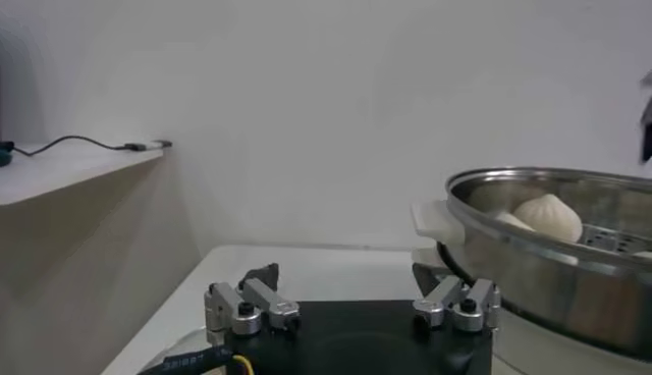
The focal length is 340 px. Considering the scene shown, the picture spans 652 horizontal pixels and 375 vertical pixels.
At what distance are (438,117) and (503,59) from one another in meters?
0.14

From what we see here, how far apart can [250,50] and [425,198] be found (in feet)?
1.46

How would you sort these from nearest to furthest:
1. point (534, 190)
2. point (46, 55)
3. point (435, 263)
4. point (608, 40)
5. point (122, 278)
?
point (435, 263) → point (534, 190) → point (608, 40) → point (46, 55) → point (122, 278)

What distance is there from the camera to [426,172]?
25.99 inches

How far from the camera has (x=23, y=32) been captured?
0.65 metres

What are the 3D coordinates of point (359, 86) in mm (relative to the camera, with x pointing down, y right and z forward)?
(-195, 56, 624)

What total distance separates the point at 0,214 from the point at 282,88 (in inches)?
28.88

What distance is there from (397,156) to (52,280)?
2.895 feet

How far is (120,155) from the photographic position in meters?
0.58

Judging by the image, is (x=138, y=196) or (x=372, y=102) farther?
(x=138, y=196)

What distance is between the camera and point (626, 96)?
23.11 inches

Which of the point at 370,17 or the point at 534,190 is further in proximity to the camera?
the point at 370,17

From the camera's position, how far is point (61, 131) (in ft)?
2.33

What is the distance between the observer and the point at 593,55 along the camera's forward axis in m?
0.57

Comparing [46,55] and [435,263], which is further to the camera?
[46,55]

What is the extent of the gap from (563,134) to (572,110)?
4.3 centimetres

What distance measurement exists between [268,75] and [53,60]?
44.2cm

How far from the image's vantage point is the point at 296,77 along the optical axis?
63.1cm

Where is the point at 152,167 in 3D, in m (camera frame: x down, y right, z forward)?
(-0.049, -0.378, 0.711)

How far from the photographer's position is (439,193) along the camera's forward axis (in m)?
0.67

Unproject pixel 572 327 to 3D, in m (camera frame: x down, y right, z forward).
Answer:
(0.100, 0.178, 0.242)

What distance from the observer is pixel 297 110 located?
649mm

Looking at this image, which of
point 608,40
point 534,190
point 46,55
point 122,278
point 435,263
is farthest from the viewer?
point 122,278
